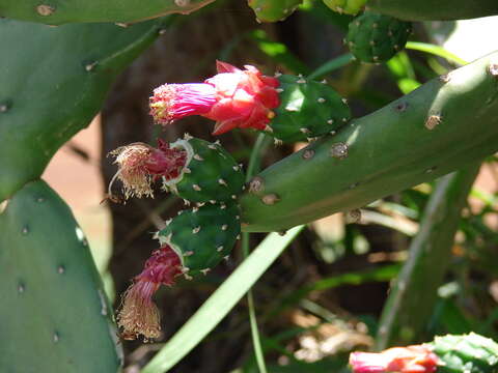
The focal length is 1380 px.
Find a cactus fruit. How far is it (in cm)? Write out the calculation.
Location: (254, 103)
Endpoints: (153, 96), (350, 113)
Span in the image = sqrt((350 - 153)^2 + (113 - 96)^2) = 198 px
Physical span ≈ 6.5 cm
Distance = focal length * physical span / span in the image = 1380 * 6.5 / 198 = 45.3 cm
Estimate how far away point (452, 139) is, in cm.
45.5
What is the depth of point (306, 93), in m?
0.458
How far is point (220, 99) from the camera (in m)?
0.445
